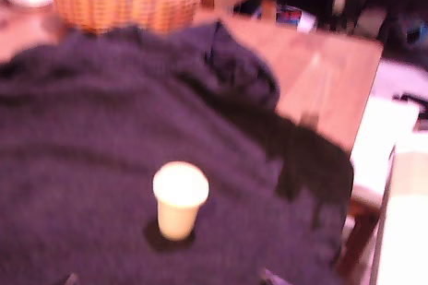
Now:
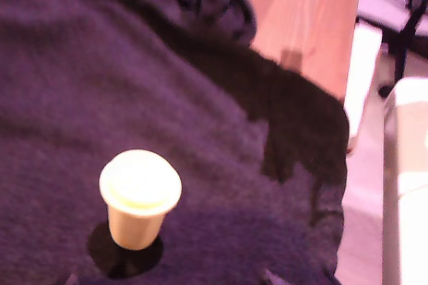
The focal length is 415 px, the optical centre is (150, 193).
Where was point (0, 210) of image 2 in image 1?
[84, 208]
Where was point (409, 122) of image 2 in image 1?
[402, 165]
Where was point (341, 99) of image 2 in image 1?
[349, 148]
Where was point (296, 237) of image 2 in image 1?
[297, 237]
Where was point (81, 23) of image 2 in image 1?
[145, 91]
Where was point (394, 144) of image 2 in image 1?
[388, 182]
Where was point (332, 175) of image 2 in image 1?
[331, 198]
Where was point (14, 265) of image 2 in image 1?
[93, 240]
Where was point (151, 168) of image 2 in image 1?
[189, 177]
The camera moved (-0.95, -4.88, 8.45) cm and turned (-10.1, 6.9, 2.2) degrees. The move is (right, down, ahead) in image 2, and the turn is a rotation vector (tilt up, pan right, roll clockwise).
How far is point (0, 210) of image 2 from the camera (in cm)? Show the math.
Same point in image 1: (84, 208)
Lens distortion: small
Without the rotation = (84, 208) rotated by (10.1, -6.9, -2.2) degrees = (30, 137)
Shift in y = 137 − 210 = -73 px
Pixels from centre = 137 − 193 = -56 px
Depth = (focal length × move down − pixels from centre × move ahead) / shift = (415 × (-4.88) − (-56) × 8.45) / (-73) = (-2025.2 − (-473.2)) / (-73) = -1552 / (-73) = 21.3 cm
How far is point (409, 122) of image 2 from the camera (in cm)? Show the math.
Same point in image 1: (402, 165)
Lens distortion: small
Without the rotation = (402, 165) rotated by (10.1, -6.9, -2.2) degrees = (341, 85)
Shift in x = 341 − 409 = -68 px
Pixels from centre = 341 − 150 = 191 px
Depth = (focal length × move right − pixels from centre × move ahead) / shift = (415 × (-0.95) − 191 × 8.45) / (-68) = (-394.25 − 1613.95) / (-68) = -2008.2 / (-68) = 29.5 cm
